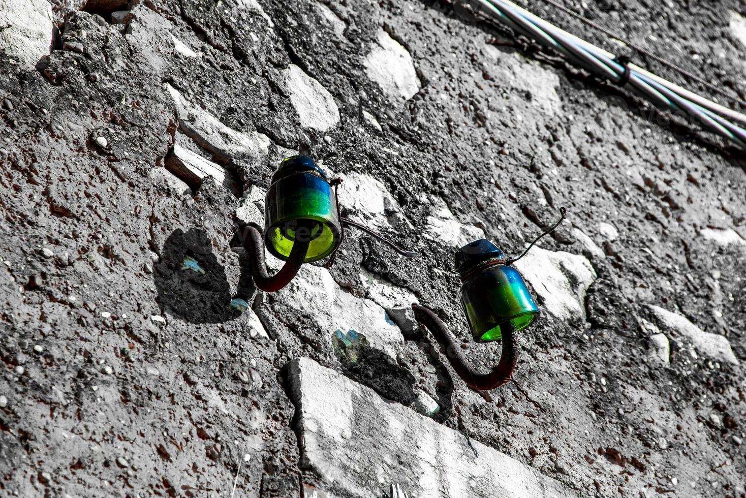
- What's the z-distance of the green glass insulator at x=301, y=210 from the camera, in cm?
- The depth is 85.6 centimeters.
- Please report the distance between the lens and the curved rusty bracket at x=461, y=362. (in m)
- Approximately 0.979 meters.
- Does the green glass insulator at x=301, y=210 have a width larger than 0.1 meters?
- No
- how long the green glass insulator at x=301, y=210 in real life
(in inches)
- Around 3.6 inches long.
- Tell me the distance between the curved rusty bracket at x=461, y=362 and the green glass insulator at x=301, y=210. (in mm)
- It comes to 238 millimeters.
